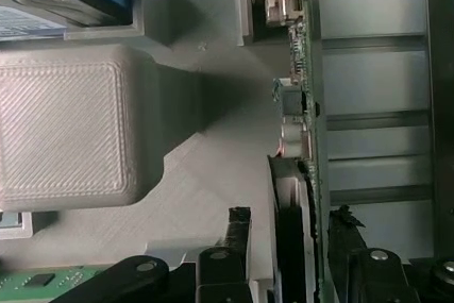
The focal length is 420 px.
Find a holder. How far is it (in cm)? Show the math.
Pixel: (61, 121)
Opposite edges: (85, 45), (98, 207)
Size in the image = sqrt((98 - 85)^2 + (207 - 45)^2) = 163 px
True size: about 2.8 cm
Depth = focal length * true size / size in the image = 420 * 2.8 / 163 = 7.2 cm
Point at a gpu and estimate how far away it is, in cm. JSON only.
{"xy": [305, 78], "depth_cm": 13.7}
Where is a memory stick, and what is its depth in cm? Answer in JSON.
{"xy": [17, 282], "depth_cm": 19.6}
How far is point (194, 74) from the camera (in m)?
0.21
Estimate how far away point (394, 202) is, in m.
0.22
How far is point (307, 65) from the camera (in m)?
0.13
